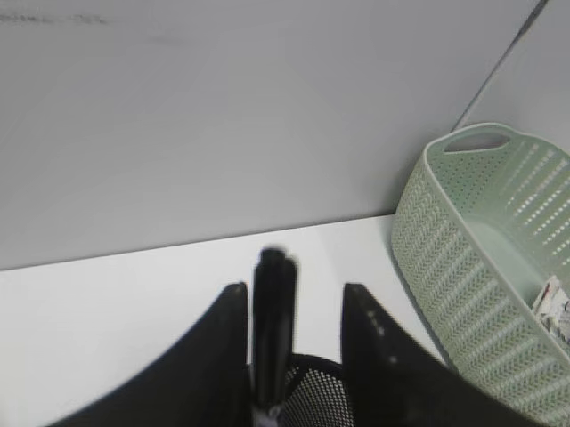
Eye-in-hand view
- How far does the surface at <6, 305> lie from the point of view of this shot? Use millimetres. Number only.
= 252
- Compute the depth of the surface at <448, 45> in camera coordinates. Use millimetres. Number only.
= 264
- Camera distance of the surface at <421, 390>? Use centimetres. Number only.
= 7.0
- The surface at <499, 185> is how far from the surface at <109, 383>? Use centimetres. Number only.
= 34.0
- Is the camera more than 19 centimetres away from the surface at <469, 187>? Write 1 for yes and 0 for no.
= 1
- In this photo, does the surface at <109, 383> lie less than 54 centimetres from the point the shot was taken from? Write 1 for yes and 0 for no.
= 1
